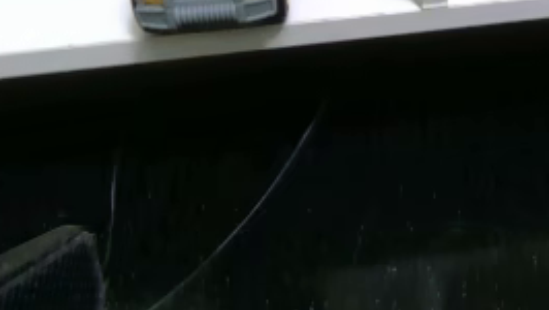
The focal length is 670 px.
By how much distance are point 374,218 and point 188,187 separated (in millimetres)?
101

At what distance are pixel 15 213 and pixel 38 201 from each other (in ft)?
0.040

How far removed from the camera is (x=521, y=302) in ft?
0.914

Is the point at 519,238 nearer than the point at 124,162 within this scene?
Yes

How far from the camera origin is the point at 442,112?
1.268 feet

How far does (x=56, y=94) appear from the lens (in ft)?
1.493

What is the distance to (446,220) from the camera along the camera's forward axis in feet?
1.052

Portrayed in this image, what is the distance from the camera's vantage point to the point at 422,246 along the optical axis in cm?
31.0

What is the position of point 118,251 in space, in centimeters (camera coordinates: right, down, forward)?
(-7.1, 4.4, 33.8)

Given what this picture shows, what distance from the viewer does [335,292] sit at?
29.9 centimetres

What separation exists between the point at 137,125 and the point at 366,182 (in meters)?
0.148

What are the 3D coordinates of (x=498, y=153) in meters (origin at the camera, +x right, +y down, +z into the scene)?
(0.121, 0.000, 0.350)

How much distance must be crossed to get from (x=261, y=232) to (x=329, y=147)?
6.9 centimetres

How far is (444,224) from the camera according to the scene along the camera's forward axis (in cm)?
32.0

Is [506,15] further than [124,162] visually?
No

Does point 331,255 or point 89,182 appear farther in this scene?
point 89,182

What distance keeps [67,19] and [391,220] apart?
0.581 feet

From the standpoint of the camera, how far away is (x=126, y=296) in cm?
31.6

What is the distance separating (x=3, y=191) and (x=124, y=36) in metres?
0.136

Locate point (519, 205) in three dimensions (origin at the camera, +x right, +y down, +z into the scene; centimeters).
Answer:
(12.1, 2.6, 32.0)

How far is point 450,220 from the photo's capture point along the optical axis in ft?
1.050

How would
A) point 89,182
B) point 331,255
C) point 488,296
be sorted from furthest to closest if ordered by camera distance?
point 89,182 → point 331,255 → point 488,296

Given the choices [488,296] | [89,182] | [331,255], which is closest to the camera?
[488,296]
